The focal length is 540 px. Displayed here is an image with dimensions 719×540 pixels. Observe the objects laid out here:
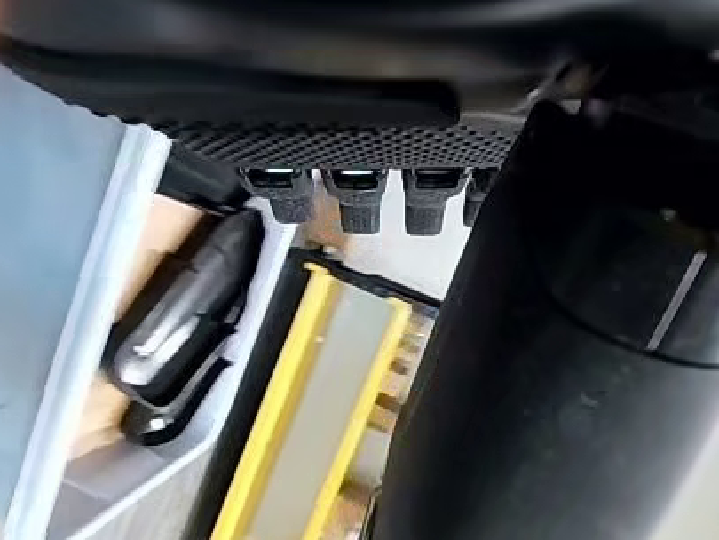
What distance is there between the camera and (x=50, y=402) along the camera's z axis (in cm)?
49.8

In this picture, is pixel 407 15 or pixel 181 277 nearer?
pixel 407 15

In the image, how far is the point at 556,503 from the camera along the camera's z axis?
6.3 cm

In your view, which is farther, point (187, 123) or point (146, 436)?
point (146, 436)

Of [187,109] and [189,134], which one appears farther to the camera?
[189,134]

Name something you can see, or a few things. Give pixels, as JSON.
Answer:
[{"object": "box", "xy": [27, 336]}]

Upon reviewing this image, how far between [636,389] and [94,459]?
726mm

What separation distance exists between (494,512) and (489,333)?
2.4cm

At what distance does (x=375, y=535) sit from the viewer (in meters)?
0.083

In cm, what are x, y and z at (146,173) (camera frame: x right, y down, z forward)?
(-17.4, -7.9, 46.3)

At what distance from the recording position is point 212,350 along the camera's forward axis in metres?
0.755

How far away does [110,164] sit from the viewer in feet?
1.548

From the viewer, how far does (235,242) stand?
0.709 metres

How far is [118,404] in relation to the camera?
71.1 cm

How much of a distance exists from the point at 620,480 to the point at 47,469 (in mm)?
556

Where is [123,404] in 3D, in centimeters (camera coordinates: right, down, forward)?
(-30.1, 17.3, 72.6)

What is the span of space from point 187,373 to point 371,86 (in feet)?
2.315

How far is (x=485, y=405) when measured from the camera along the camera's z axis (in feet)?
0.203
